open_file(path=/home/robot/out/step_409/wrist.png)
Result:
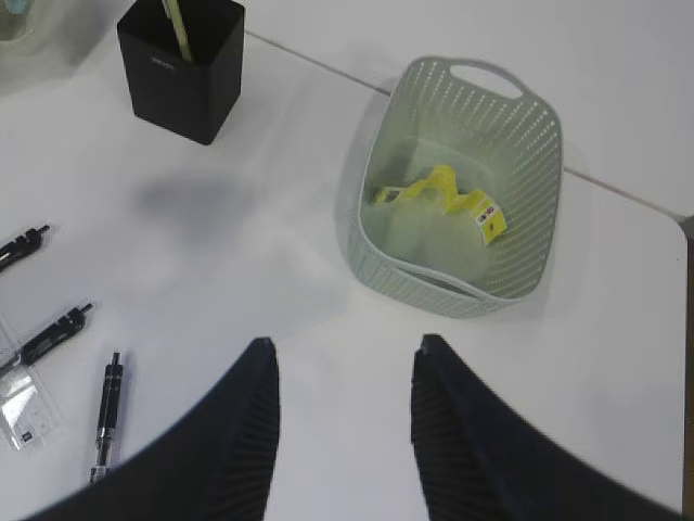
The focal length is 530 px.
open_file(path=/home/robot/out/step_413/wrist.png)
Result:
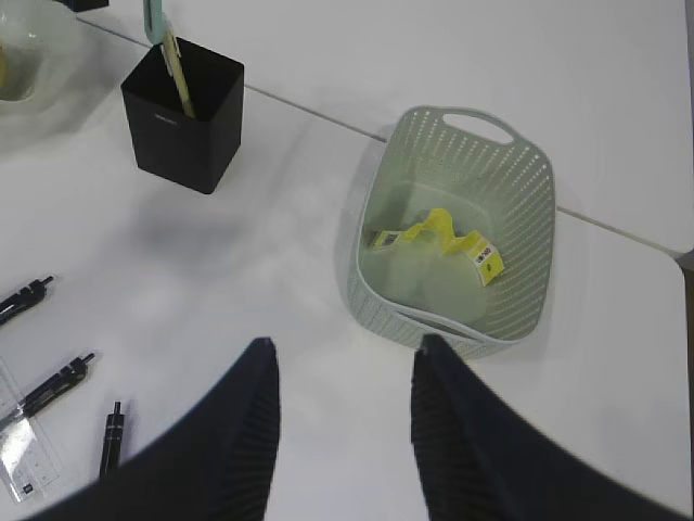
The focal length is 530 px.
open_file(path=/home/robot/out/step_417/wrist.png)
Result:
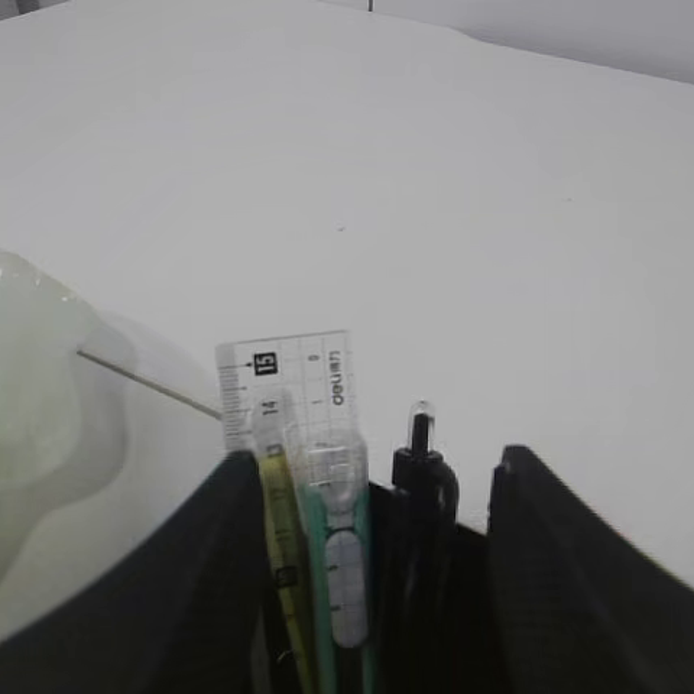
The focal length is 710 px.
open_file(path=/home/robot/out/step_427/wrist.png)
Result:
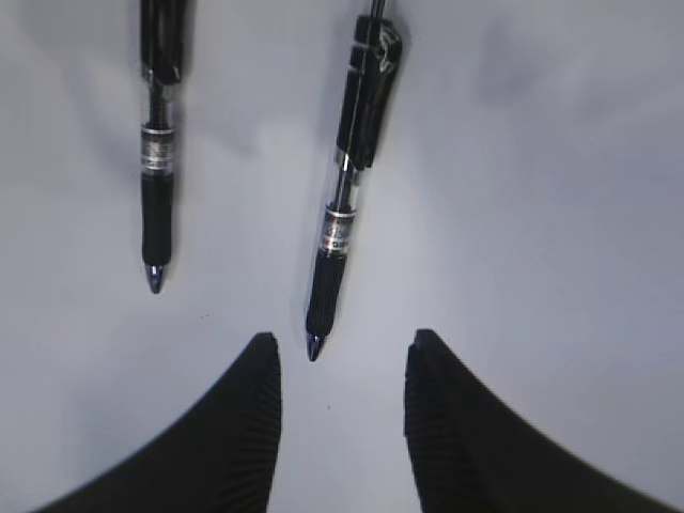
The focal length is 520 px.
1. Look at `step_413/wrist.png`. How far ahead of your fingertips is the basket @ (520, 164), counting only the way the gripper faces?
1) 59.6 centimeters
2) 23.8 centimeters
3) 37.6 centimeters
3
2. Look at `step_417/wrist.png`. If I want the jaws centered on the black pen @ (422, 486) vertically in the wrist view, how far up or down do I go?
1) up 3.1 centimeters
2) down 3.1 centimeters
2
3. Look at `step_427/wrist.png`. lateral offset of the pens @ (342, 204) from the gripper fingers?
Right 0.3 centimeters.
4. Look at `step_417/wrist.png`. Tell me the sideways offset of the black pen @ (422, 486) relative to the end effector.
Right 1.2 centimeters.
